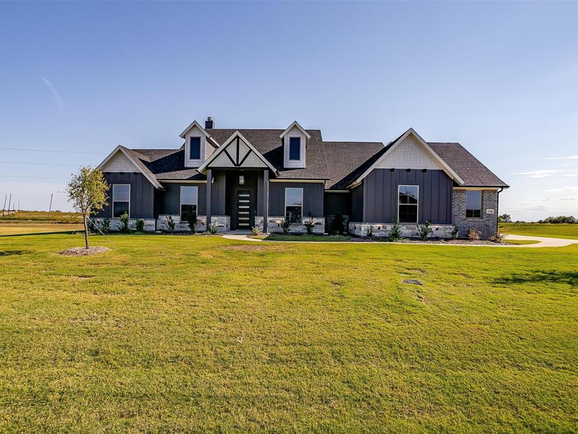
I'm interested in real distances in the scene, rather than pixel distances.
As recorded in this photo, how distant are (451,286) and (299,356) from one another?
4.61 meters

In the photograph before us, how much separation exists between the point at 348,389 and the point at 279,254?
698 centimetres

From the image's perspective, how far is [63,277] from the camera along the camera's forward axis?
22.5 ft

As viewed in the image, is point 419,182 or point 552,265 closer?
point 552,265

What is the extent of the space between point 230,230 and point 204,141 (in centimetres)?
650

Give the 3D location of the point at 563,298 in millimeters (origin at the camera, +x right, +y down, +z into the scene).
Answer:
(5757, 1699, 6345)

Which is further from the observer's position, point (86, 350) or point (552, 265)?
point (552, 265)

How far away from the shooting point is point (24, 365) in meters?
3.62

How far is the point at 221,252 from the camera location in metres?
10.3

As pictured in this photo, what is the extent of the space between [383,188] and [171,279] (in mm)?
13842

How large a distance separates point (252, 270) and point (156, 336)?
12.3 ft

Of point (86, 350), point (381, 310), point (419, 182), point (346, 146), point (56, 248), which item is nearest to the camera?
point (86, 350)

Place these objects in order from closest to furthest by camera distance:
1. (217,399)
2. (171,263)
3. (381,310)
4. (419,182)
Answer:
1. (217,399)
2. (381,310)
3. (171,263)
4. (419,182)

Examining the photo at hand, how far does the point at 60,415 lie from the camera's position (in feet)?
9.60

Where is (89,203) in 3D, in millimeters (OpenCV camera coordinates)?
(-7555, -520, 11251)

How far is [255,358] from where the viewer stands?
12.9ft

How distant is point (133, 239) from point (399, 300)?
485 inches

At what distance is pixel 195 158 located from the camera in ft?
69.1

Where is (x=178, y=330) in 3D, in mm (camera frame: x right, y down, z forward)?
(-1668, 1717, 4519)

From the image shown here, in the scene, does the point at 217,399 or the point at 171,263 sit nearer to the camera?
the point at 217,399

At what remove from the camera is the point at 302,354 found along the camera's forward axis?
4026 millimetres

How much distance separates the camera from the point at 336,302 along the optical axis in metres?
5.77

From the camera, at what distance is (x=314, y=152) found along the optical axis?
72.9ft
